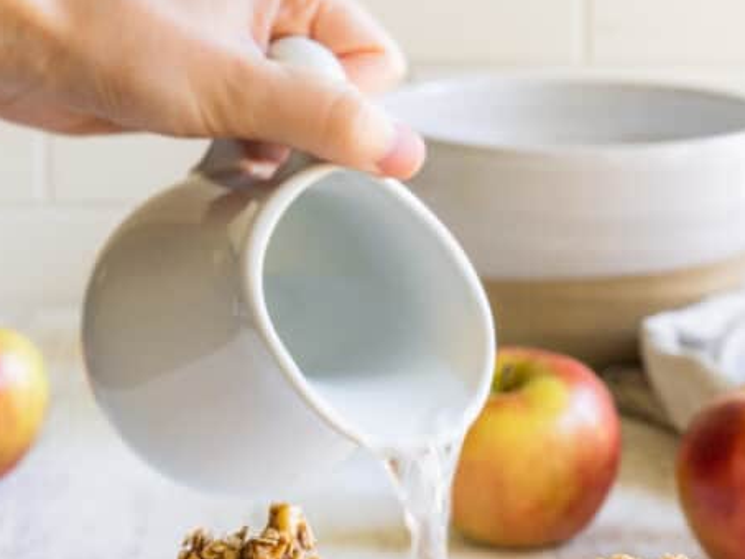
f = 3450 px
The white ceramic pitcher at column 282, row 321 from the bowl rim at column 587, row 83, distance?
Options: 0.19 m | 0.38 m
0.38 m
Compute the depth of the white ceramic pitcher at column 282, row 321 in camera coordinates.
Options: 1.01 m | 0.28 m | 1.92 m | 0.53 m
1.01 m
